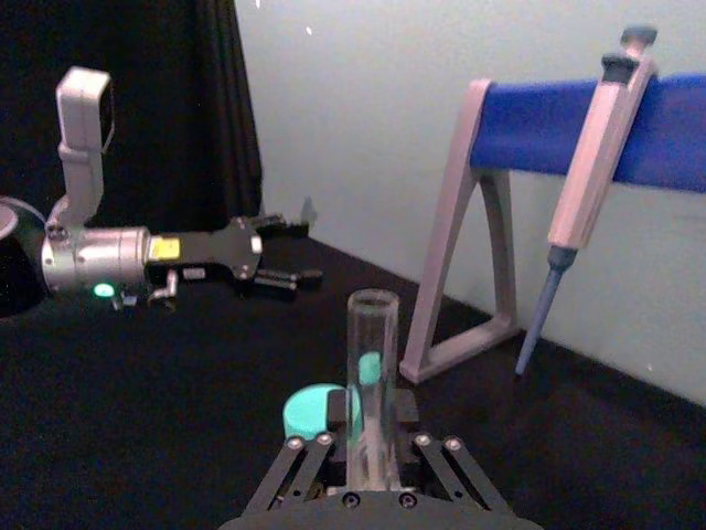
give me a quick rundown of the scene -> A gripper in the foreground is at work over a black surface, with a clear tube and a round teal object near it. On the left is another robot arm with a black gripper and a green light, in front of a dark curtain. On the right, a pipette hangs on a stand with a blue crossbar by a pale wall.
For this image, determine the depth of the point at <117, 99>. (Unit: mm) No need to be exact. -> Its depth is about 839mm.
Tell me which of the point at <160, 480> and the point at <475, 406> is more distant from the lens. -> Farther: the point at <475, 406>
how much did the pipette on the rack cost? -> Can't tell from the photo.
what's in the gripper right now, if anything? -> It's holding a clear, open-topped tube upright between its jaws.
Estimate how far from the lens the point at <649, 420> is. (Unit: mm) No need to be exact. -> The camera is 360mm from the point at <649, 420>.
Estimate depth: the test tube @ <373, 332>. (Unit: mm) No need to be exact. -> Maybe 134mm.
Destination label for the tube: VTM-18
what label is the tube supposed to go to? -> VTM-18
